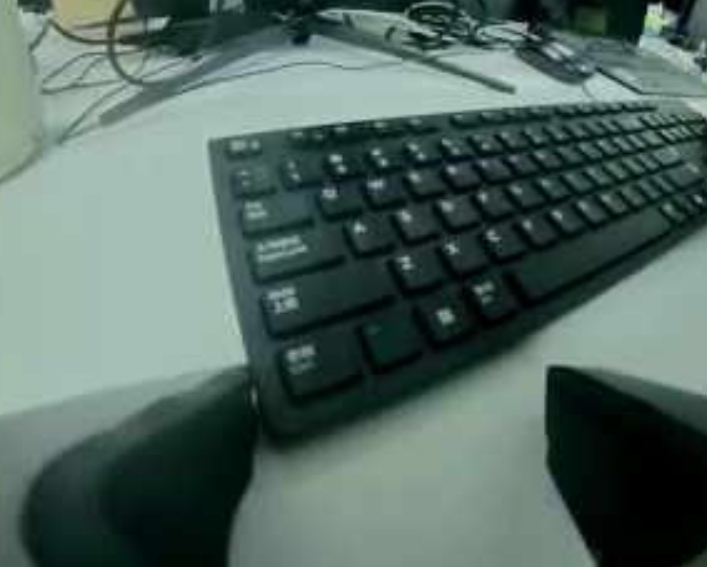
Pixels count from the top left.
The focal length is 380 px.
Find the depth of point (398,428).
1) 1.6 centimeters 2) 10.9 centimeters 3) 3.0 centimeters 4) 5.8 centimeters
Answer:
2
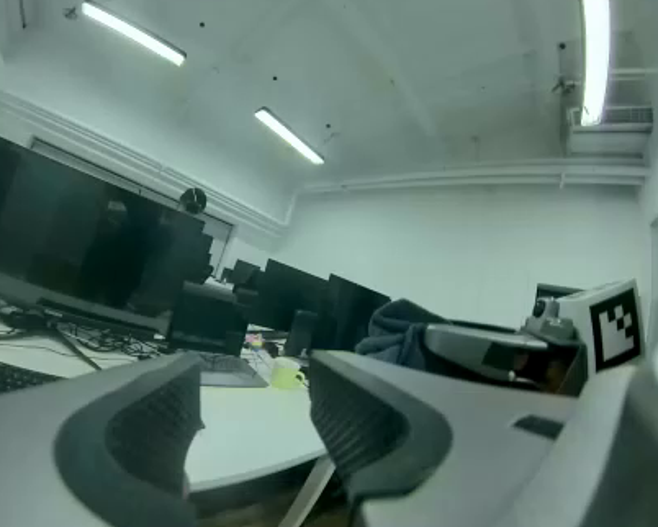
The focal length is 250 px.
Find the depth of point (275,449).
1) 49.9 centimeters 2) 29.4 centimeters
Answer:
1
